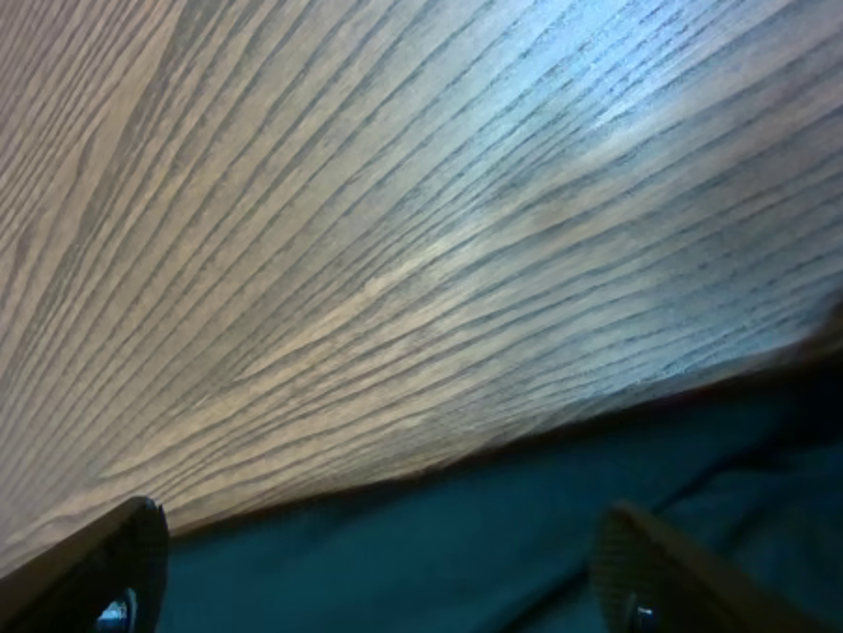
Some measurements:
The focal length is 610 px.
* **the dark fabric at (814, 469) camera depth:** 176 millimetres
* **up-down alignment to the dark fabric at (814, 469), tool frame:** 45 millimetres down
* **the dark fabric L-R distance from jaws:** 127 millimetres to the right
